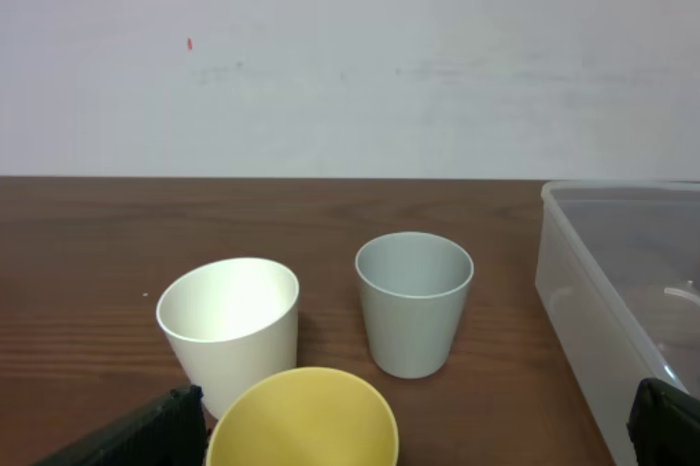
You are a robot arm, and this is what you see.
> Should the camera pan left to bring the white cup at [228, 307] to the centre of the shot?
Yes
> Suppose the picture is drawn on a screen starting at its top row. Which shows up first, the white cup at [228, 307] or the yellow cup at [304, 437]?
The white cup
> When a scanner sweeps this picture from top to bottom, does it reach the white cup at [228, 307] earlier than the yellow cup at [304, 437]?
Yes
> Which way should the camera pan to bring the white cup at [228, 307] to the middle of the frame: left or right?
Left
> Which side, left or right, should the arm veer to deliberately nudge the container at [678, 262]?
Right
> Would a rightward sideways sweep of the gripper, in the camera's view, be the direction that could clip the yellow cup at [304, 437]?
No
